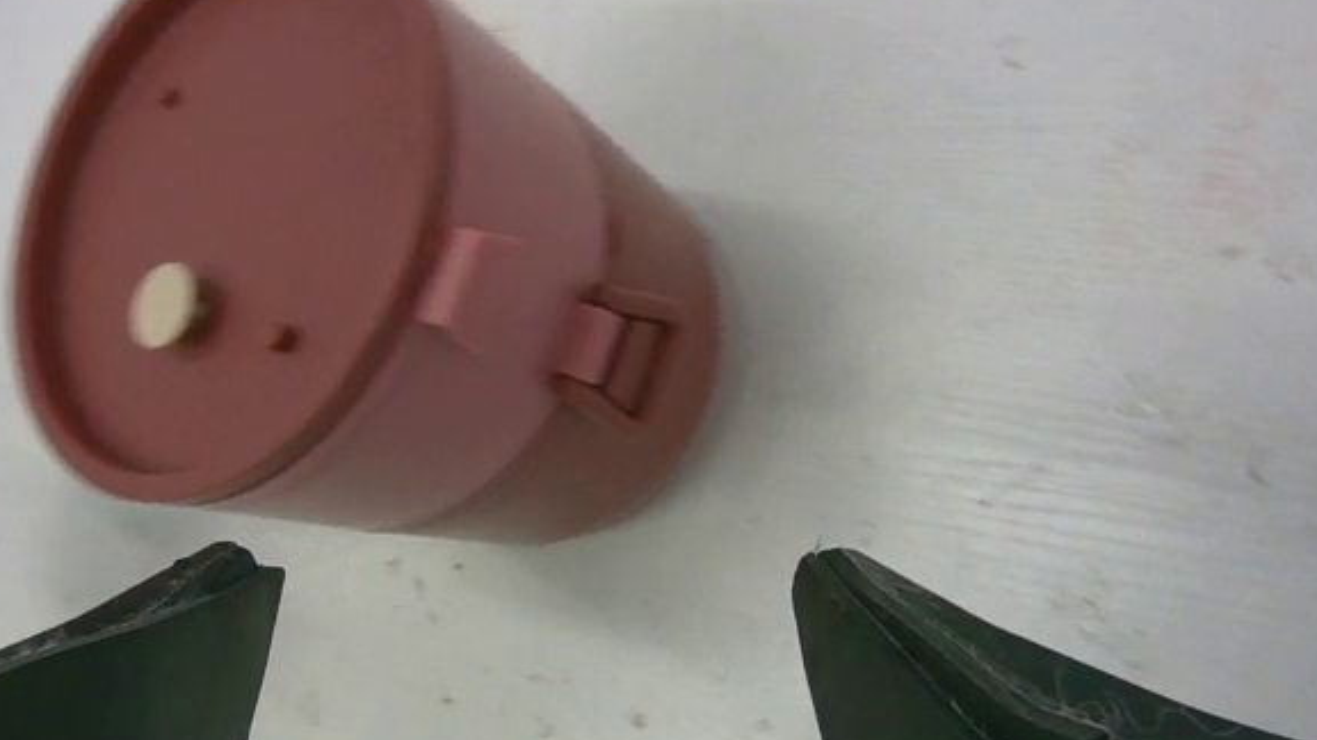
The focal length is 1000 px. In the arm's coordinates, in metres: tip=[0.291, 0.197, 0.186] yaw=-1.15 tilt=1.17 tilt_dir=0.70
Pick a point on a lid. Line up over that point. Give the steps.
Lid: at (238, 174)
Where the gripper would land: (867, 612)
Error right in the picture ≈ -0.101 m
Error up in the picture ≈ 0.101 m
Picture right, in the arm's axes = (cos(yaw), sin(yaw)) = (cos(-1.15), sin(-1.15)) = (0.408, -0.913)
Picture up, in the arm's axes = (-sin(yaw), cos(yaw)) = (0.913, 0.408)
Move = error right × picture right + error up × picture up = -0.101 × (0.408, -0.913) + 0.101 × (0.913, 0.408) = (0.051, 0.133) m
Goal = tip + move = (0.291, 0.197) + (0.051, 0.133) = (0.342, 0.330) m
Distance to move = √(0.051² + 0.133²) = 0.142 m
Lined up already (within 0.02 m)? 0.142 ≥ 0.02, so no
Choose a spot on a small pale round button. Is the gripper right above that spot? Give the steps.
Small pale round button: at (170, 304)
Where the gripper would land: (867, 612)
Error right in the picture ≈ -0.112 m
Error up in the picture ≈ 0.066 m
Picture right, in the arm's axes = (cos(yaw), sin(yaw)) = (cos(-1.15), sin(-1.15)) = (0.408, -0.913)
Picture up, in the arm's axes = (-sin(yaw), cos(yaw)) = (0.913, 0.408)
Move = error right × picture right + error up × picture up = -0.112 × (0.408, -0.913) + 0.066 × (0.913, 0.408) = (0.015, 0.129) m
Goal = tip + move = (0.291, 0.197) + (0.015, 0.129) = (0.306, 0.326) m
Distance to move = √(0.015² + 0.129²) = 0.130 m
Lined up (within 0.02 m)? 0.130 ≥ 0.02, so no
